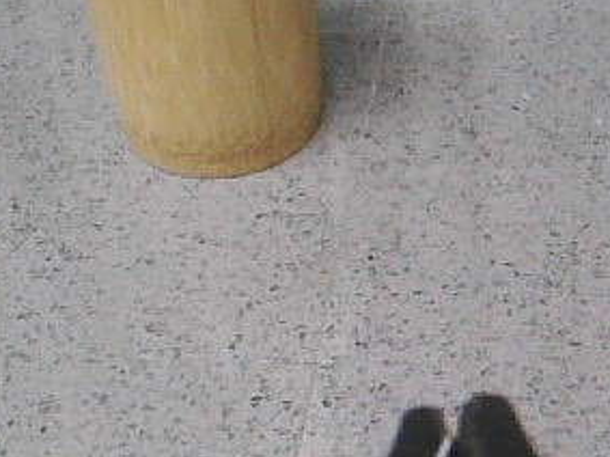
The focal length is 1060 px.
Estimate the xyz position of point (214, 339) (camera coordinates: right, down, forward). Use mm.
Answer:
(-29, 36, 355)

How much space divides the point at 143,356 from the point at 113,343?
0.011 metres

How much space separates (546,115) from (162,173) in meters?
0.152

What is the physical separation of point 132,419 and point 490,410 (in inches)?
9.59

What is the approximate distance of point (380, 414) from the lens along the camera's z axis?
1.087 feet

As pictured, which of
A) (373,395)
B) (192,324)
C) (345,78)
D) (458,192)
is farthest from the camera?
(345,78)

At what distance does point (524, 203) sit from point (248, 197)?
102mm

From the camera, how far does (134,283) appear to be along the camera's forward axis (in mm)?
373

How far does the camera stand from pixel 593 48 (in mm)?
445

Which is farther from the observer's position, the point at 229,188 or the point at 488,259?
the point at 229,188

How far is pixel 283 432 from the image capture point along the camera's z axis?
1.082 ft

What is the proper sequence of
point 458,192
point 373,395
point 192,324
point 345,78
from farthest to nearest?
point 345,78, point 458,192, point 192,324, point 373,395

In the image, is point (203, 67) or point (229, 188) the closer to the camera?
point (203, 67)

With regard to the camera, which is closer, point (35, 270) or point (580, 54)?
point (35, 270)

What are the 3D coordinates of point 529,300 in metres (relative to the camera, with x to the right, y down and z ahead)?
(0.076, 0.025, 0.357)

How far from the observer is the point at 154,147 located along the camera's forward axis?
0.395m

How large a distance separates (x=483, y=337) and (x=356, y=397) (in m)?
0.047

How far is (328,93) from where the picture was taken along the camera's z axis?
43.4 cm

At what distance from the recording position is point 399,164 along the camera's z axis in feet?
1.325

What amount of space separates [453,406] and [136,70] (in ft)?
0.501

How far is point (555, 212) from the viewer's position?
0.383 metres

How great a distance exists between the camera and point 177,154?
39.4 cm

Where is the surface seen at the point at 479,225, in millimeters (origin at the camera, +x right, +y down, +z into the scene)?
(63, -1, 381)
